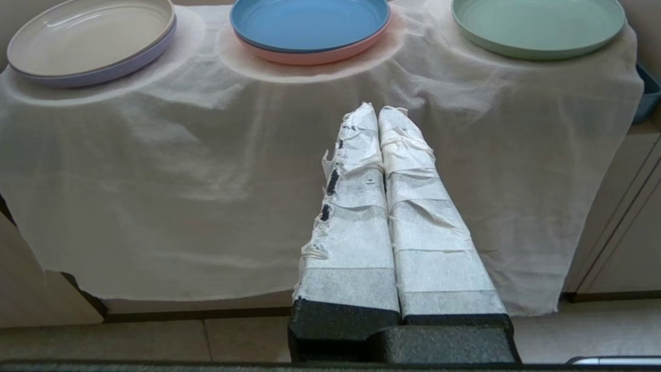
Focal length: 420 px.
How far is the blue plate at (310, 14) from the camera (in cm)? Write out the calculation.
Physical size ≈ 19.4 cm
Edge pixels: (231, 19), (389, 10)
Size in the image = √((389 - 231)² + (19 - 10)²) = 158 px
Distance from the camera = focal length × physical size / size in the image = 420 × 19.4 / 158 = 51.6 cm
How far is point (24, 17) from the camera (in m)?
0.563
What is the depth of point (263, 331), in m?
0.760
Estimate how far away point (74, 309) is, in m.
0.715
